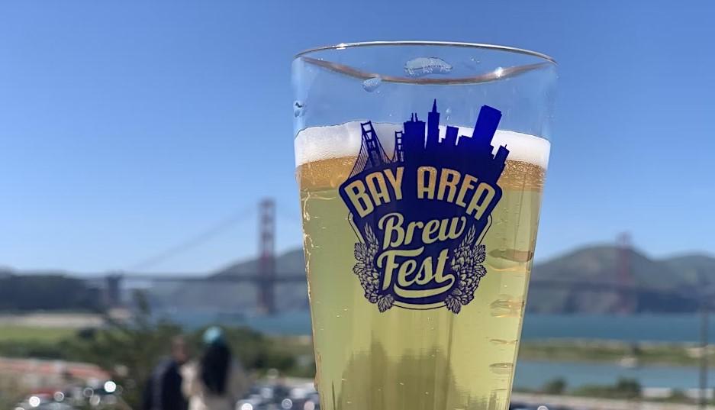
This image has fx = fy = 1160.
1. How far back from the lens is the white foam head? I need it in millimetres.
around 382 mm
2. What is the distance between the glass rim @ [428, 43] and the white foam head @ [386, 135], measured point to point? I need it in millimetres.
around 34 mm
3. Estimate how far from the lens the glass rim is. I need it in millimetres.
around 385 mm
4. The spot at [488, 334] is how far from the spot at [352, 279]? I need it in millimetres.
around 48 mm
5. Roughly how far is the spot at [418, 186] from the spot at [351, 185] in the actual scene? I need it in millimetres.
around 24 mm
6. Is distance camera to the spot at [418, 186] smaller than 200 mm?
no
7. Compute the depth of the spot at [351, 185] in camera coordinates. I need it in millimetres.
around 386 mm
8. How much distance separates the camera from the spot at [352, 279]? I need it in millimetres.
around 385 mm
